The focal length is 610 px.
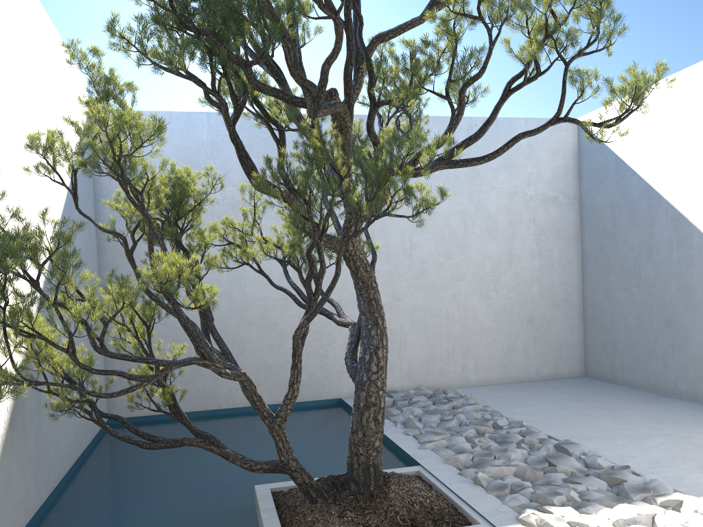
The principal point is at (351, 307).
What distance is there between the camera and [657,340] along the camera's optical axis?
17.9ft

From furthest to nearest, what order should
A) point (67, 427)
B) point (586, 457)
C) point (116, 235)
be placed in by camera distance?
point (67, 427) > point (586, 457) > point (116, 235)

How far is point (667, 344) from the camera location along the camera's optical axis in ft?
17.5

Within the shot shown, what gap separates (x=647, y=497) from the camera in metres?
2.98

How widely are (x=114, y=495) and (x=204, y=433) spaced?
103cm

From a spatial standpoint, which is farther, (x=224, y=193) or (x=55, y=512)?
(x=224, y=193)

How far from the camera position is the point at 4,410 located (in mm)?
2793

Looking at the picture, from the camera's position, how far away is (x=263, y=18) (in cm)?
199

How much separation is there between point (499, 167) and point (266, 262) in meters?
2.60

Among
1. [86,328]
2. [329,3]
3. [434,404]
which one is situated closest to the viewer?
[329,3]

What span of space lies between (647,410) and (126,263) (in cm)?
458

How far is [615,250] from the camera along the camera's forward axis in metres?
5.96

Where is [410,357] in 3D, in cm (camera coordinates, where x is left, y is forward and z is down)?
(-60, 610, 51)

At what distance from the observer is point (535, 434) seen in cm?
417

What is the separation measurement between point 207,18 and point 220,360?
4.56 feet

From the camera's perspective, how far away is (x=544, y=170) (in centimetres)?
638

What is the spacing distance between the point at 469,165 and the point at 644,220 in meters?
3.90

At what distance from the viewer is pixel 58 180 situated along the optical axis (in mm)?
4074

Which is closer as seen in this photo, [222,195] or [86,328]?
[86,328]

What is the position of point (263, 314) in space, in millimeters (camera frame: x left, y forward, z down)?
(829, 5752, 67)

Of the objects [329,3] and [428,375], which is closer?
[329,3]

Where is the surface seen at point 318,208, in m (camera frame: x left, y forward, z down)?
(0.13, 2.37, -0.39)

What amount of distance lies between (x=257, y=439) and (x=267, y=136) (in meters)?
2.83
